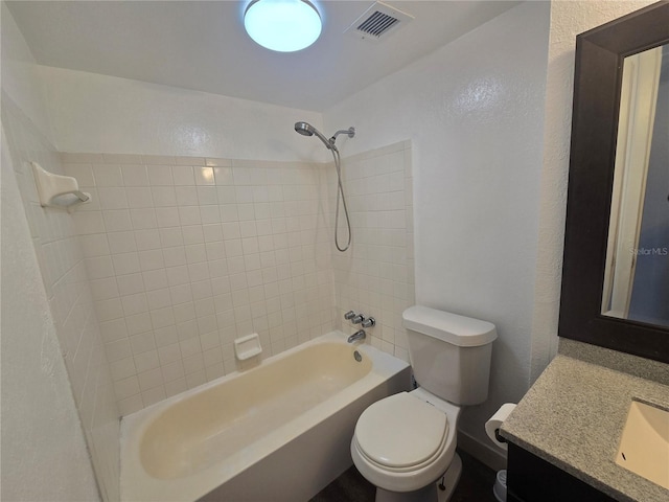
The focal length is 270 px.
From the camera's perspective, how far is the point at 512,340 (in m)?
1.32

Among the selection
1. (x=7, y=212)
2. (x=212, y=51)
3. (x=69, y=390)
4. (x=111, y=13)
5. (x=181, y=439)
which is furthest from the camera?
(x=181, y=439)

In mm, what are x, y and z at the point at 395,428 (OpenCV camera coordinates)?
(279, 808, 1244)

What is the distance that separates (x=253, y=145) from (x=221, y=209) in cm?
50

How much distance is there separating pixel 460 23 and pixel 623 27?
25.9 inches

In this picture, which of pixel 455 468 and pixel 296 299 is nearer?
pixel 455 468

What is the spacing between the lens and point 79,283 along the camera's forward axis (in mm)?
1197

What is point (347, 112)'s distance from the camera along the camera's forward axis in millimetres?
1931

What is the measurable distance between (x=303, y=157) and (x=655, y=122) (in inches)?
70.7

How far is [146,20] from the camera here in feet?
3.50

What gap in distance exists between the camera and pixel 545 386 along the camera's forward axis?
31.9 inches

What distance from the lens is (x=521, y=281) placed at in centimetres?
126

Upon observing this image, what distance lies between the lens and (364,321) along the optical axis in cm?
204

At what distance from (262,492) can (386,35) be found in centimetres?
216

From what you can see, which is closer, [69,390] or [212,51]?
[69,390]

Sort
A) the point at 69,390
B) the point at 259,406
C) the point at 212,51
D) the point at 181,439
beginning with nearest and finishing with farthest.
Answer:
the point at 69,390, the point at 212,51, the point at 181,439, the point at 259,406

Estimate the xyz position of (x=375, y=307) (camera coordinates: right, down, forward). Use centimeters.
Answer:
(30, 42, 200)

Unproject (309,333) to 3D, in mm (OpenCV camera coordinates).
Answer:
(-204, 681, 2264)

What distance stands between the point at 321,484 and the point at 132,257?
5.31 ft

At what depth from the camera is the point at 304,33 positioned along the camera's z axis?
3.57 feet

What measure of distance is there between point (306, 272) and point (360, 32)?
5.08 feet

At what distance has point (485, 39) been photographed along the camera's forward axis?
1.22 m

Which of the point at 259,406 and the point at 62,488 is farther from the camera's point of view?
the point at 259,406
